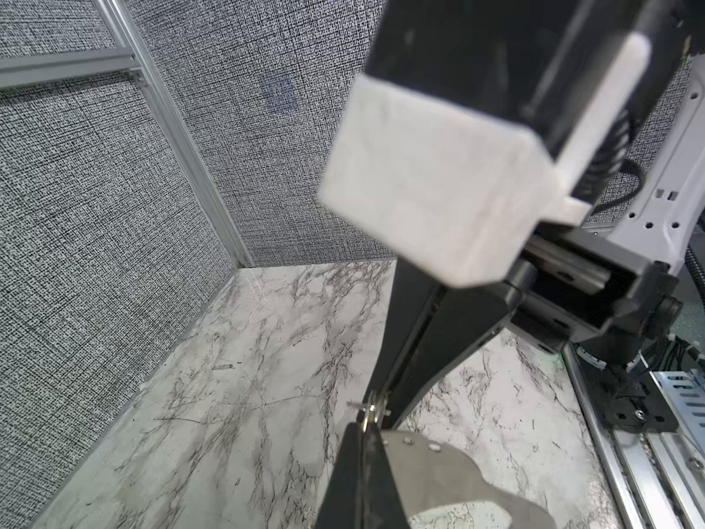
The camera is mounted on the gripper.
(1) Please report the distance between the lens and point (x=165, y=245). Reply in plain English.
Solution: The depth of point (x=165, y=245) is 667 mm.
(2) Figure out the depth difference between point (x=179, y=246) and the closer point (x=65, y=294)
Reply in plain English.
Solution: Point (x=179, y=246) is more remote from the camera than point (x=65, y=294) by 201 mm.
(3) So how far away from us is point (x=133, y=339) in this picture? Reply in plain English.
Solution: Along the camera's viewing axis, point (x=133, y=339) is 590 mm out.
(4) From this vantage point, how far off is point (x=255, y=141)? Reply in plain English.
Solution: The distance from the camera to point (x=255, y=141) is 671 mm.
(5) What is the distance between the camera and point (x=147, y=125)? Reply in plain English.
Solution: Point (x=147, y=125) has a depth from the camera of 641 mm.
